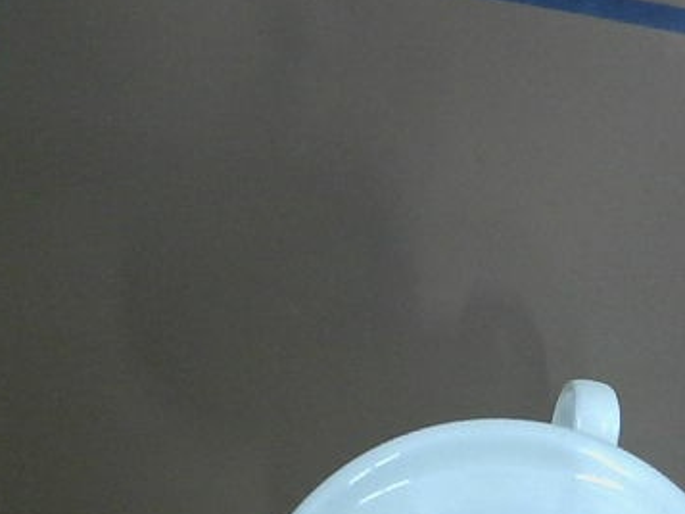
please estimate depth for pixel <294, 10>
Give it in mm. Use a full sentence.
Pixel <294, 10> sits 356 millimeters from the camera.
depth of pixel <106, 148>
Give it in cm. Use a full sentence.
The range from the camera to pixel <106, 148> is 35.9 centimeters.
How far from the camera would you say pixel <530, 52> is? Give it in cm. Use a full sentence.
The distance from the camera to pixel <530, 52> is 34.5 centimeters.
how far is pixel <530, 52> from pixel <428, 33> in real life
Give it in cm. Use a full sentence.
In the real scene, pixel <428, 33> and pixel <530, 52> are separated by 4.0 centimeters, point to point.
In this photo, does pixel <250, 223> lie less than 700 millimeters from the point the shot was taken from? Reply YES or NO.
YES
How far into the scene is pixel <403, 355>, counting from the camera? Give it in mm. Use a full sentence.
The depth of pixel <403, 355> is 343 millimeters.
